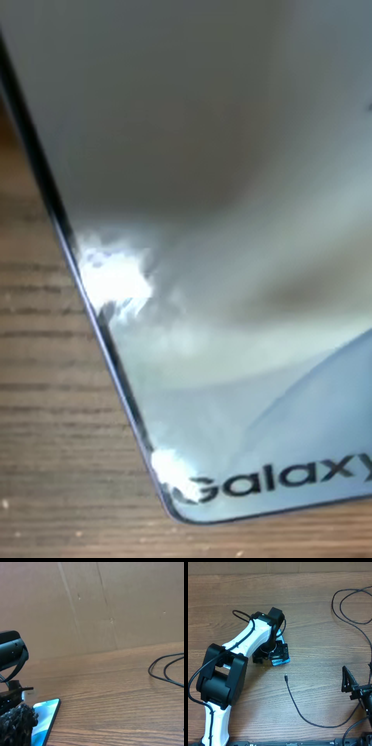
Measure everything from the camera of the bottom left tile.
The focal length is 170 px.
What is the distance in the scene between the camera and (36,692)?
0.541 metres

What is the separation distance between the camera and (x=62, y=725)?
370 millimetres

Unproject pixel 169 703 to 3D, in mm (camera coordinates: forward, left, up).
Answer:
(318, -158, -102)

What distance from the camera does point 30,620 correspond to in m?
0.738

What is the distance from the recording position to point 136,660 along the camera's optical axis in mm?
519

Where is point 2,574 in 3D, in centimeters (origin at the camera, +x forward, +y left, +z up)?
(69.4, 34.5, 30.8)

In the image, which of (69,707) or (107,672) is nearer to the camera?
(69,707)

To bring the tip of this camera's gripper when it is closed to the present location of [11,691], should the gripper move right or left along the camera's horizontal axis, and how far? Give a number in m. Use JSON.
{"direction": "left", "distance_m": 0.177}

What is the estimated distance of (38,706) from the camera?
449mm

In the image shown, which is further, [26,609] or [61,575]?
[26,609]

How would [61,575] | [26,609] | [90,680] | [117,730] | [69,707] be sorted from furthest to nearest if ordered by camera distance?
[26,609]
[61,575]
[90,680]
[69,707]
[117,730]

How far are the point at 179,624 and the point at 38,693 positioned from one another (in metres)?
0.508

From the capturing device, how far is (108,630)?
0.628m

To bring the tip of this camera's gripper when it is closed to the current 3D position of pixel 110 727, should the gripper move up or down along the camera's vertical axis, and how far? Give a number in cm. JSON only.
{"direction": "down", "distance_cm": 10.8}

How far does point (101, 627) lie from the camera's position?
2.080 ft

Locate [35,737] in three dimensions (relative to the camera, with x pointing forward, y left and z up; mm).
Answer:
(352, 112, -169)

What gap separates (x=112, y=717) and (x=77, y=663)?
32.7 centimetres

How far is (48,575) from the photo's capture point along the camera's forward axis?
0.627m

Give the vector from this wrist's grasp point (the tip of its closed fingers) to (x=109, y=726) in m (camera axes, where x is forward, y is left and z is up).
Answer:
(0.229, -0.022, -0.107)

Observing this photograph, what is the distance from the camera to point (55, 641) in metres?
0.738

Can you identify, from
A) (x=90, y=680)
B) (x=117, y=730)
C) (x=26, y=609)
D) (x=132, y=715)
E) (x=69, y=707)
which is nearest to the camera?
(x=117, y=730)

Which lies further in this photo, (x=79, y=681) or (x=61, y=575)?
(x=61, y=575)

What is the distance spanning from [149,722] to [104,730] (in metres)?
0.086

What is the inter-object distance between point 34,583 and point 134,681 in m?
0.524

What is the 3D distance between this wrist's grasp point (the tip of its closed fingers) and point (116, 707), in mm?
284

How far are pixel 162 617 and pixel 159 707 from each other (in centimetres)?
33.5

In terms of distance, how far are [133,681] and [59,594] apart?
43.3 centimetres
